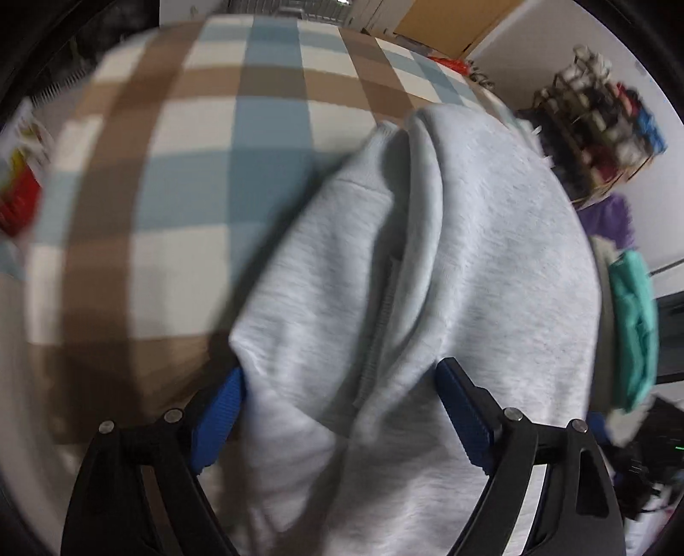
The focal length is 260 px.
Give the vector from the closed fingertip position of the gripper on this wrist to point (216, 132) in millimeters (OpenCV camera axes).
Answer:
(-83, -142, 6)

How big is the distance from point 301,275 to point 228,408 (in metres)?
0.063

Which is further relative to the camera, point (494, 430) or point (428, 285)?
point (428, 285)

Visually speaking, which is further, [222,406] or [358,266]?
[358,266]

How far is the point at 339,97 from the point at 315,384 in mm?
218

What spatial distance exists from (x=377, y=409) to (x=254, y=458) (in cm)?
6.1

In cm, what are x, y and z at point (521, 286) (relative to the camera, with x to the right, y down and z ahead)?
(10.0, -0.5, 12.4)

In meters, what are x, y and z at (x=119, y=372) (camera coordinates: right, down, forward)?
(-0.112, 0.039, 0.094)

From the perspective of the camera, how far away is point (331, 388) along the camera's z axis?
111mm

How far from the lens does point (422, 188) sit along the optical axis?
113 millimetres

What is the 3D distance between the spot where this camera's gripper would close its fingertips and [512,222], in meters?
0.128

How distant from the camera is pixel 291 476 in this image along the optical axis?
0.098m

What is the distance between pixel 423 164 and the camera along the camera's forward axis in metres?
0.114

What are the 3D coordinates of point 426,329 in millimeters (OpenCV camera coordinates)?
(35, 14, 107)

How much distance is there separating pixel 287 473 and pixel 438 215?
13.6 cm

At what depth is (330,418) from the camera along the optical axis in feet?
0.359

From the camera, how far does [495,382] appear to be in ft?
0.366

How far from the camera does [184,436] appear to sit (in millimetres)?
63

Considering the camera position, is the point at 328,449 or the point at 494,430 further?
the point at 328,449

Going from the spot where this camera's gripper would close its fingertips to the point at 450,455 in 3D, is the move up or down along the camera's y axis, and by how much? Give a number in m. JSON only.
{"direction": "down", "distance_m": 0.039}

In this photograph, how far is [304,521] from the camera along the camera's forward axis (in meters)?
0.090

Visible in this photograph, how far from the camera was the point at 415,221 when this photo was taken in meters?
0.113

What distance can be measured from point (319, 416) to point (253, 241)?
93mm

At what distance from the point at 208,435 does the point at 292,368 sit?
0.152 feet

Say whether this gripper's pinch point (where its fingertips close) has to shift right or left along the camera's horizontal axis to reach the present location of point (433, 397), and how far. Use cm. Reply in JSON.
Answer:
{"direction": "right", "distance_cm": 4.0}
